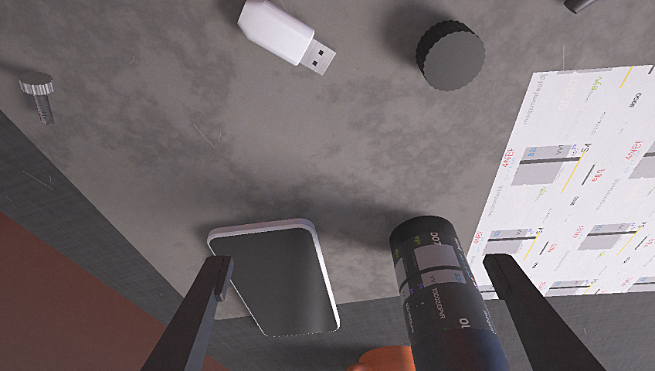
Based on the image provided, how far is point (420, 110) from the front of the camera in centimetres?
16.9

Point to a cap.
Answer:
[449,55]

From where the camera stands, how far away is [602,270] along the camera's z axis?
269 millimetres

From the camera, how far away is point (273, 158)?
7.35 inches

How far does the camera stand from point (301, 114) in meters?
0.169

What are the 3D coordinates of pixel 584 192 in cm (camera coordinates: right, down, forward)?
(16.3, 0.5, 21.0)

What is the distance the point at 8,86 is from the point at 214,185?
0.340 ft

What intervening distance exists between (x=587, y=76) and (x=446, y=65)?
78mm

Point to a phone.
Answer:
[279,275]

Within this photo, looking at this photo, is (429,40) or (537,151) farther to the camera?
(537,151)

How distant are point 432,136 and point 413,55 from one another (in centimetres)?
4.7

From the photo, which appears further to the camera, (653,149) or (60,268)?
(60,268)

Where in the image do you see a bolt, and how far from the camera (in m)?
(40, 90), 0.147 m

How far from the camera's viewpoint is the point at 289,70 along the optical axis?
0.504 feet

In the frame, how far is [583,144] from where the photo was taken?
0.185m

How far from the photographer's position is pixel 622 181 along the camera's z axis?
0.670 ft

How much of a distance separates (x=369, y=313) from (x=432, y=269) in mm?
139

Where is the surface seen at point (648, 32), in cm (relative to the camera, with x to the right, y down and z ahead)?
(14.2, -6.7, 14.6)

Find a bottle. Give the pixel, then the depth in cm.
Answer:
[442,300], 17.6 cm

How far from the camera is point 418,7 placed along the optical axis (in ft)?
0.450

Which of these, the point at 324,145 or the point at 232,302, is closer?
the point at 324,145

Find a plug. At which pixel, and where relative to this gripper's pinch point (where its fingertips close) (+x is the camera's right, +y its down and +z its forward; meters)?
[284,35], offset (-0.028, -0.085, 0.025)
